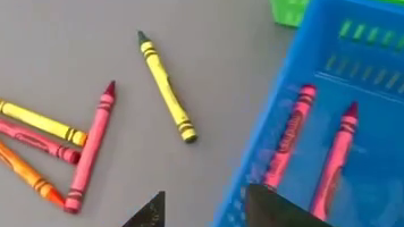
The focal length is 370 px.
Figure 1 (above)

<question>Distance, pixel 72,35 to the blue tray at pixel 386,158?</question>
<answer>22.3 cm</answer>
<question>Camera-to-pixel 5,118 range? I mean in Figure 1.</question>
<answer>24.5 cm</answer>
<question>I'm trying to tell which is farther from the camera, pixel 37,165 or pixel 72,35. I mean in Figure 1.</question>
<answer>pixel 72,35</answer>
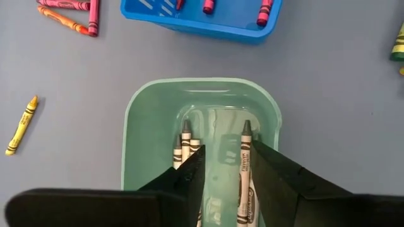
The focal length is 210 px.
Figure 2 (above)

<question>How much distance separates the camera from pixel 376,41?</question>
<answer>14.6 cm</answer>
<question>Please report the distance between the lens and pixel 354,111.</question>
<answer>14.9 cm</answer>
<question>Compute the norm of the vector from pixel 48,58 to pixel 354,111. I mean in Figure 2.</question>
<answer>33.3 cm</answer>
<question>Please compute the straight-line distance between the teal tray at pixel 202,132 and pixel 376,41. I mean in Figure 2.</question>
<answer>14.8 cm</answer>
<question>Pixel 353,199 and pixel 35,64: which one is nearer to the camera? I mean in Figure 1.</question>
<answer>pixel 353,199</answer>
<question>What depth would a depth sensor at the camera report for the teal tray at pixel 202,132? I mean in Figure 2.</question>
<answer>18.4 cm</answer>
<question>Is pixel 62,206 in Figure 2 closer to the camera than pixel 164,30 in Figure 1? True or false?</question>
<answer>true</answer>
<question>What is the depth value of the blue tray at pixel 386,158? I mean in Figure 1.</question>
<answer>21.5 cm</answer>
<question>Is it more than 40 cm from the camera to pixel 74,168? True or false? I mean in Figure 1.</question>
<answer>false</answer>
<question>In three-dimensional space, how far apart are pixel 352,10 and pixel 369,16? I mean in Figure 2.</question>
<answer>1.2 cm</answer>
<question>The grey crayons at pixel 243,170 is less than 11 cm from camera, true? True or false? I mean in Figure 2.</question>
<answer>false</answer>
